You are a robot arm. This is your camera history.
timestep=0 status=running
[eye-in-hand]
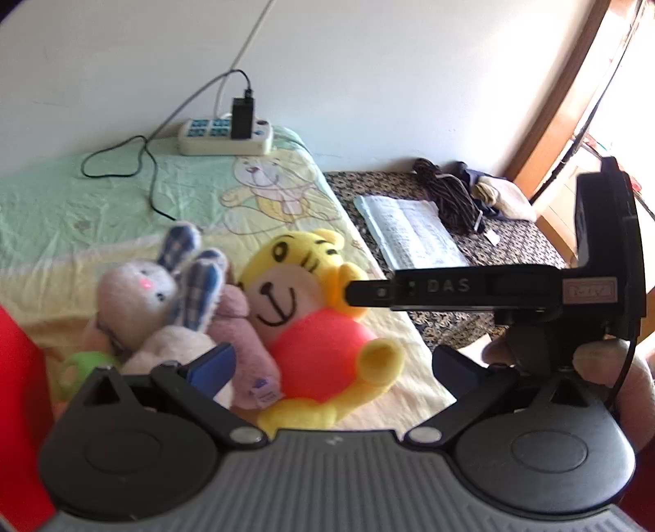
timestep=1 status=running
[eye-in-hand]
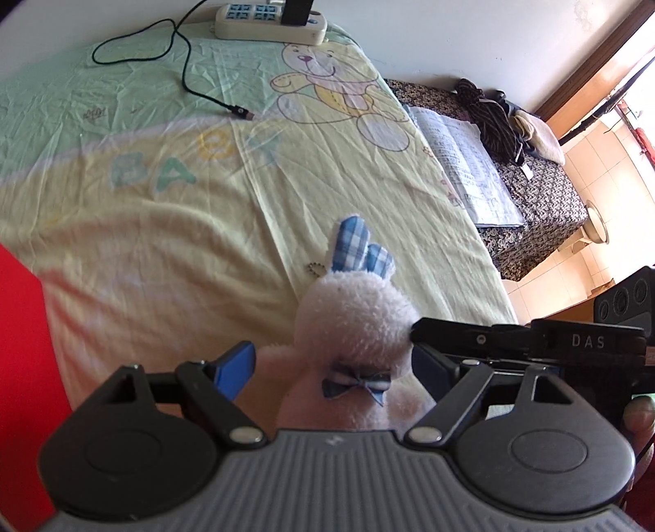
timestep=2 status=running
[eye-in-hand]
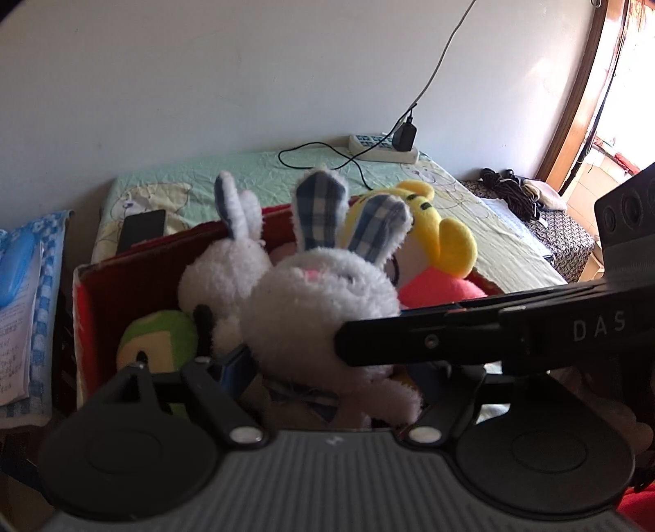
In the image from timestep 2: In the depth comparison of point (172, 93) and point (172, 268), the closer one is point (172, 268).
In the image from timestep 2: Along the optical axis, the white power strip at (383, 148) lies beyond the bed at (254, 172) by 11.6 cm.
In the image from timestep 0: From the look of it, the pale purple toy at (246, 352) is 19.8 cm from the camera.
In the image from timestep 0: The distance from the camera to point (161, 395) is 7.7 cm.
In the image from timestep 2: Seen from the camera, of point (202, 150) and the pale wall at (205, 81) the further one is point (202, 150).
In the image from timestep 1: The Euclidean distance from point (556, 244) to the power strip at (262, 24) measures 108.4 cm.
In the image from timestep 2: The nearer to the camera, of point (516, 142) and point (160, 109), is point (160, 109).
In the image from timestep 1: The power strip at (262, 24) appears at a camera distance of 31.0 cm.
